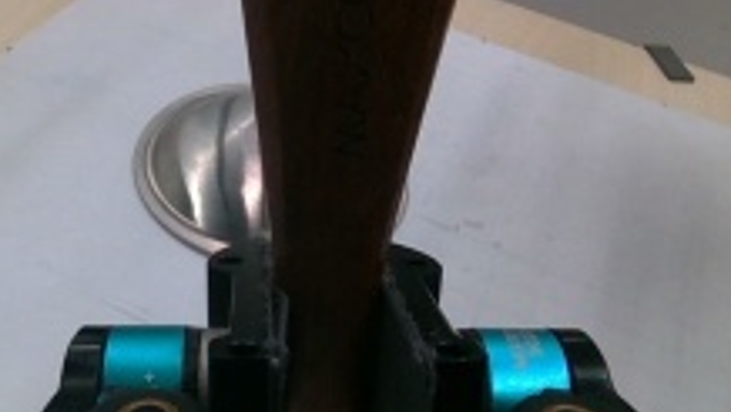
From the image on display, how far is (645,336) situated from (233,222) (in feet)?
0.683

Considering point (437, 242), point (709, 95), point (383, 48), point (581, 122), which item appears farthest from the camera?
point (709, 95)

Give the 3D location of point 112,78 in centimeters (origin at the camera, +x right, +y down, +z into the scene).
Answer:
(-15.2, -7.7, 42.7)

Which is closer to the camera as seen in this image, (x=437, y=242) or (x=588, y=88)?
(x=437, y=242)

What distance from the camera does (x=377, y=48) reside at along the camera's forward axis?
2.87 inches

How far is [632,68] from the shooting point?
58.5 centimetres

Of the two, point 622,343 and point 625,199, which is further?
point 625,199

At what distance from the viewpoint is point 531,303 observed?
14.69 inches

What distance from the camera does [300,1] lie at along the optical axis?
6.9 cm

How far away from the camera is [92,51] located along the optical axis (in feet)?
1.445

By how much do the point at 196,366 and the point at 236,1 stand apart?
1.546ft

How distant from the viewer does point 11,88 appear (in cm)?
40.1

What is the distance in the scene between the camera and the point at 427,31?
0.241 ft

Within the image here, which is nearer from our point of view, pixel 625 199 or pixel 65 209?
pixel 65 209

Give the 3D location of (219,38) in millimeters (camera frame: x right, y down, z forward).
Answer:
(-97, -110, 478)

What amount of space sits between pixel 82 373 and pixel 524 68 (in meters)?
0.488

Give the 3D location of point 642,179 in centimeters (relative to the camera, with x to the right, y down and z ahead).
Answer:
(16.1, -1.4, 46.6)

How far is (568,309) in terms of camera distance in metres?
0.375

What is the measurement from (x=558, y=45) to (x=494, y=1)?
6.8 cm

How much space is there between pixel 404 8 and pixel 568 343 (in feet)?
0.136

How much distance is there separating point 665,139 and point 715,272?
0.376 feet

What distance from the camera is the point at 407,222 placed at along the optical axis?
0.394 m

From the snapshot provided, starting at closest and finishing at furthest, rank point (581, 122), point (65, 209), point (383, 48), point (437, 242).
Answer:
point (383, 48) < point (65, 209) < point (437, 242) < point (581, 122)
